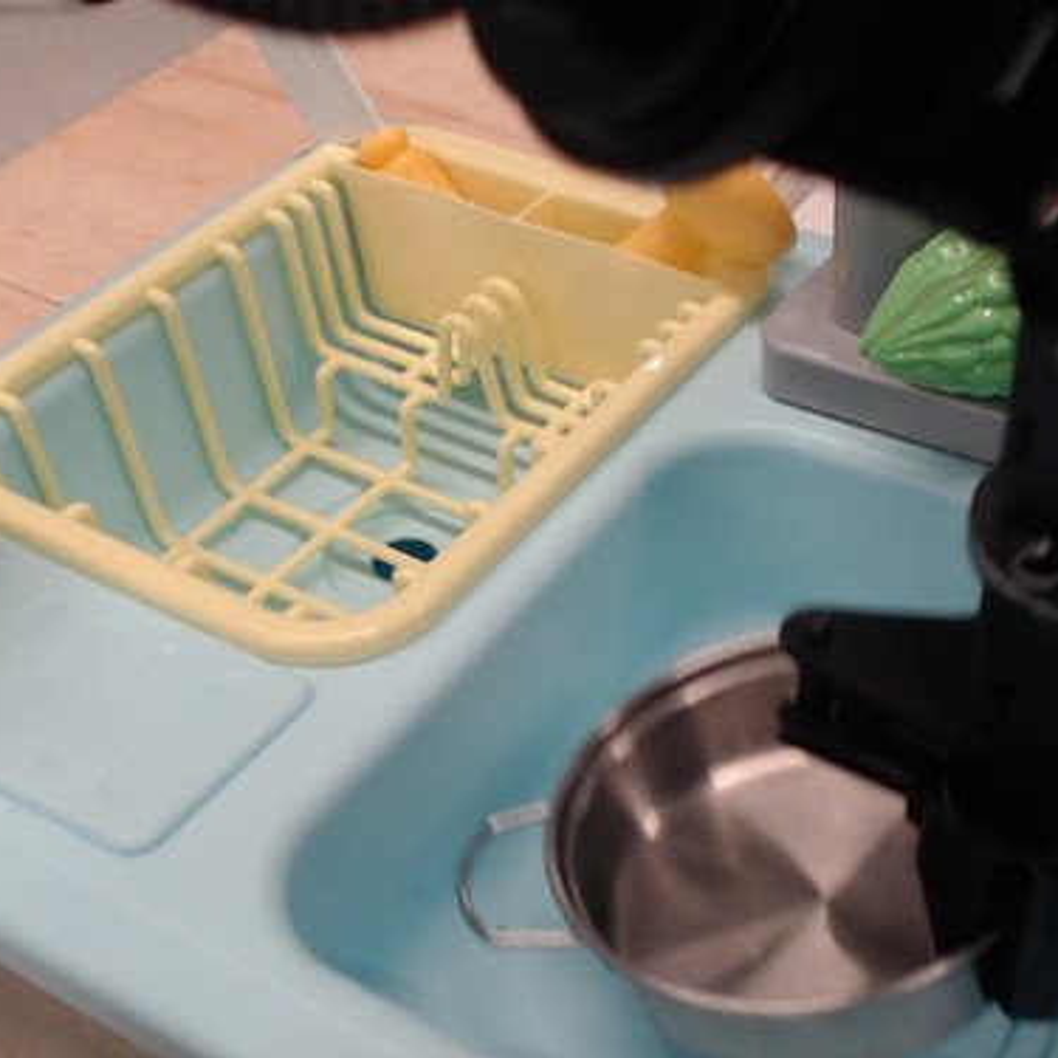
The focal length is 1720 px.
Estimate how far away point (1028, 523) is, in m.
0.239
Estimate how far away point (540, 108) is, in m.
0.142
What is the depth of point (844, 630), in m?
0.289
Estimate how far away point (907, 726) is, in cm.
29.8
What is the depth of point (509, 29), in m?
0.128
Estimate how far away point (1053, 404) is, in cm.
22.3
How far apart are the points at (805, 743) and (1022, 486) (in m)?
0.082
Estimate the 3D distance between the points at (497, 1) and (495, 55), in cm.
2.3
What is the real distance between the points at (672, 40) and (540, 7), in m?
0.010
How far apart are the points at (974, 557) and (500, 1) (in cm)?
13.1
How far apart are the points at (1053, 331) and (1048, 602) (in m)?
0.036
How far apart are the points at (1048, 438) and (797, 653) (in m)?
0.073
